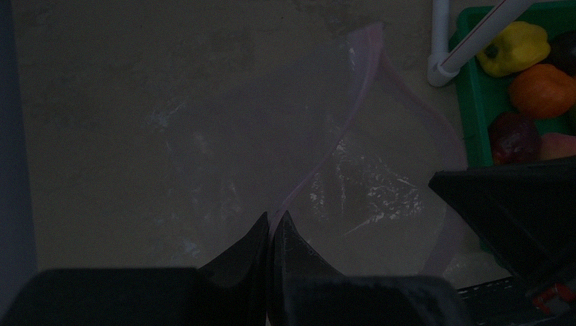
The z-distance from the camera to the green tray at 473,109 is 407mm.
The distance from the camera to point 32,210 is 450mm.
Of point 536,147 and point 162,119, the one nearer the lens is point 536,147.
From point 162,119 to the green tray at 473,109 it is 467mm.
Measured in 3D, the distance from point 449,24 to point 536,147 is 240mm.
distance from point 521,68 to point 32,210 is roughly 769mm
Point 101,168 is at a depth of 456mm.
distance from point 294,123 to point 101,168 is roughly 313mm
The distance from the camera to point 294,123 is 460mm.
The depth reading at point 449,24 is 482mm.
